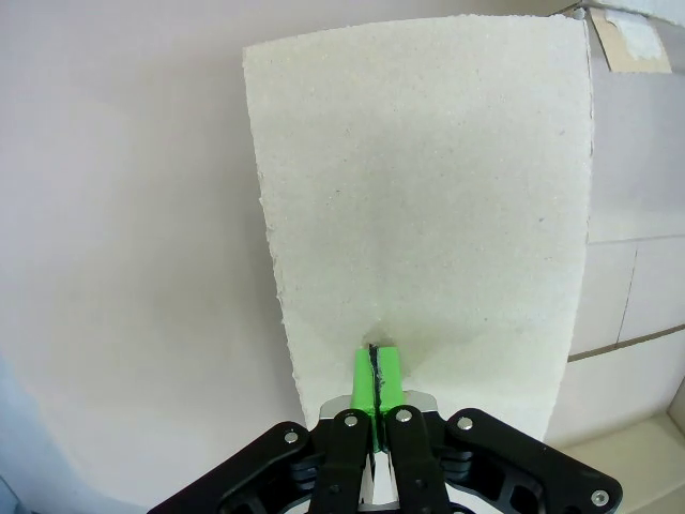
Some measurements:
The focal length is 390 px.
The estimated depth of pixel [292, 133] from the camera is 12 cm.
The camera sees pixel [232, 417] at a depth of 30 cm.
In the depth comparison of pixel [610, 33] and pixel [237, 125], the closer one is pixel [610, 33].
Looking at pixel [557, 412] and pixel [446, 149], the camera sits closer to pixel [446, 149].
